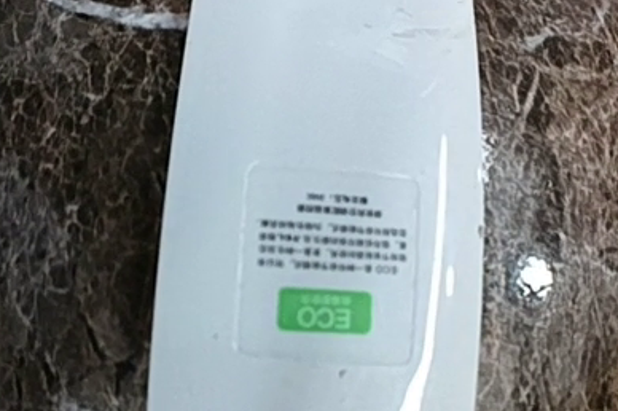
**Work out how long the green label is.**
0.015 m.

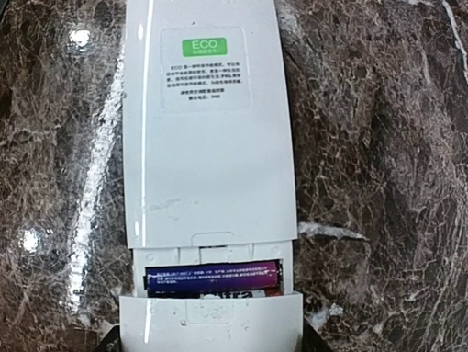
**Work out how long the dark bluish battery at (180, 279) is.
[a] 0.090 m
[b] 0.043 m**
b

